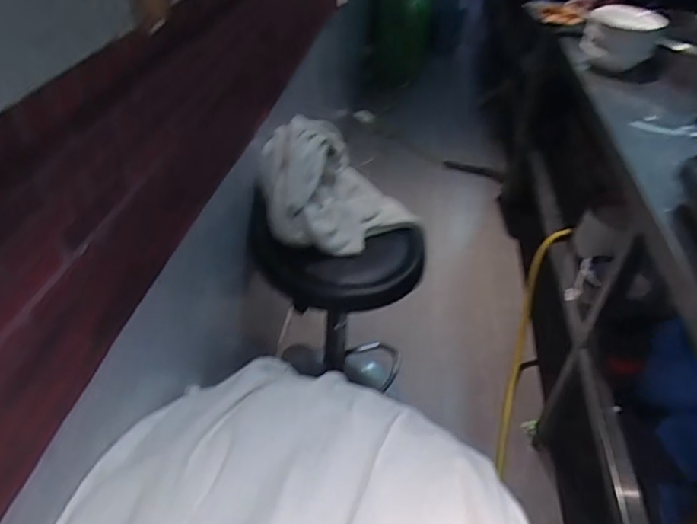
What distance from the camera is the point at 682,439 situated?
993 millimetres

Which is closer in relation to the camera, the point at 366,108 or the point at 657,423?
the point at 657,423

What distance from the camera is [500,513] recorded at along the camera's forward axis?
2.308ft

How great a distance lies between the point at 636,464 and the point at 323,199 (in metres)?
0.81

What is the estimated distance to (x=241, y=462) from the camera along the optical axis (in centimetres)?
61.3

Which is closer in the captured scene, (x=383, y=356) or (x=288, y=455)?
(x=288, y=455)

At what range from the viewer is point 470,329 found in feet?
5.31

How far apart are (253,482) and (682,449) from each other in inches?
31.90

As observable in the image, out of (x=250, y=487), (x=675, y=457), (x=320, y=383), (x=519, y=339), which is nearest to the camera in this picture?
(x=250, y=487)

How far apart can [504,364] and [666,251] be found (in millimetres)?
769

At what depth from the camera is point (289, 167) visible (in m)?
1.09

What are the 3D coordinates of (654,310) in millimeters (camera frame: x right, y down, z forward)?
(667, 106, 1185)

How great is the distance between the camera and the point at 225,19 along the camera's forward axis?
34.44 inches

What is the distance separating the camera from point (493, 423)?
1.69 m

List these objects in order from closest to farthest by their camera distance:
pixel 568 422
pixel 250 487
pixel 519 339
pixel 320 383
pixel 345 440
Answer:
pixel 250 487
pixel 345 440
pixel 320 383
pixel 568 422
pixel 519 339

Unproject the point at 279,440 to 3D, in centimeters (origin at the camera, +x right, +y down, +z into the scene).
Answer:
(-8.3, 21.4, 65.2)

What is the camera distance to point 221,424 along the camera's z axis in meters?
0.64

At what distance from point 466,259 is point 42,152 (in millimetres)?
1720

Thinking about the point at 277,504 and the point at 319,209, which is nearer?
the point at 277,504

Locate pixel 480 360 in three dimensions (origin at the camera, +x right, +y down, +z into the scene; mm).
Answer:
(402, 300, 1654)

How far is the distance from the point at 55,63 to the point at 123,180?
0.536ft

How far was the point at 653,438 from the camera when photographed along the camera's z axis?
3.355 ft

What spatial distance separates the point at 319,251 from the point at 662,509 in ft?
2.52
